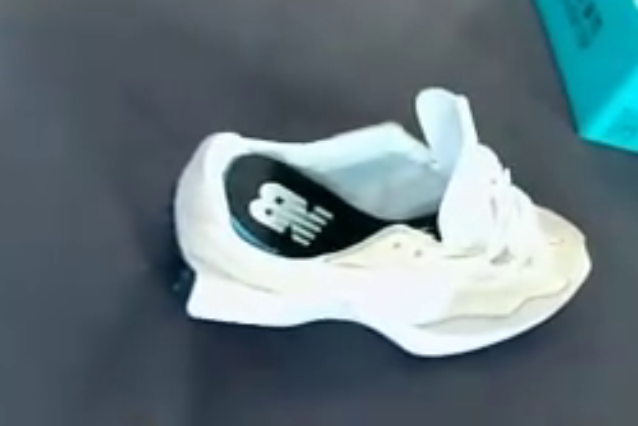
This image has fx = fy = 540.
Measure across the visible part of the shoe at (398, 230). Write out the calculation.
True span: about 21.6 cm
Edge pixels: (190, 275), (532, 202)
Span in pixels = sqrt((532 - 190)^2 + (275 - 202)^2) = 350 px
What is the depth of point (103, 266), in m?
0.34
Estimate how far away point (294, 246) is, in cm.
30.7
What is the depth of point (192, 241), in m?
0.29
